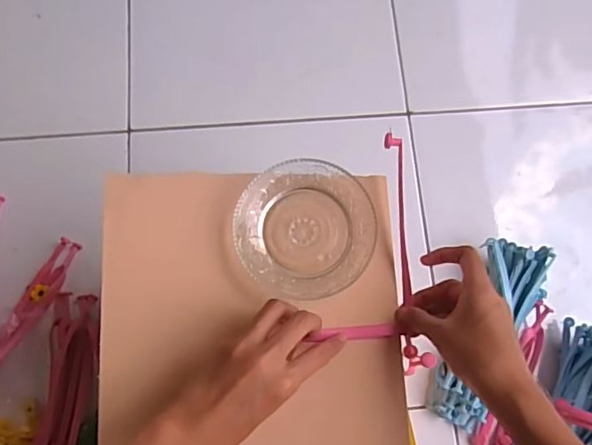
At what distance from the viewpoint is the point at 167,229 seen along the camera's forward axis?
1.388 ft

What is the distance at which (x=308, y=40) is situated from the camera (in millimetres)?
767

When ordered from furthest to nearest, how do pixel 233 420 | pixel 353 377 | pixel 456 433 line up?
pixel 456 433 → pixel 353 377 → pixel 233 420

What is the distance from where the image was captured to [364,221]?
1.380ft

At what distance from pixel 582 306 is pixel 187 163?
55.6 centimetres

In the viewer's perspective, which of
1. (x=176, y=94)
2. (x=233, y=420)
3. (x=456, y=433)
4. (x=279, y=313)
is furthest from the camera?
(x=176, y=94)

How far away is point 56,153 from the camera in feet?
2.294

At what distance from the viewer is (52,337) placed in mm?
622

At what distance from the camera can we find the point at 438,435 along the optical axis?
24.13 inches

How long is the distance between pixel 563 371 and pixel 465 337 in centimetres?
34.9

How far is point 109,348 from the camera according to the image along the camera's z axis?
401 mm

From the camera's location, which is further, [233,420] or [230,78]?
[230,78]

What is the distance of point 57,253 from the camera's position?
2.133 ft

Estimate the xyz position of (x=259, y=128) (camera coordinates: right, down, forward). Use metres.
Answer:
(-0.051, -0.132, 0.719)

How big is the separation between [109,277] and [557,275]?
22.38 inches

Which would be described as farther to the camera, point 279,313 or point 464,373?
point 279,313

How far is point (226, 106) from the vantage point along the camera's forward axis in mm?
738

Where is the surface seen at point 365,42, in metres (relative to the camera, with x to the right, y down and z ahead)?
(0.103, -0.267, 0.755)

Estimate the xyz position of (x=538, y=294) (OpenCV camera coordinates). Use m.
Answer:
(0.300, 0.089, 0.620)

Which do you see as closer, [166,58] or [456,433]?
[456,433]

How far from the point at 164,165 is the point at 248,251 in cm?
35.2

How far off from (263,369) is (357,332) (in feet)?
0.339

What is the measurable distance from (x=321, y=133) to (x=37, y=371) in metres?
0.476
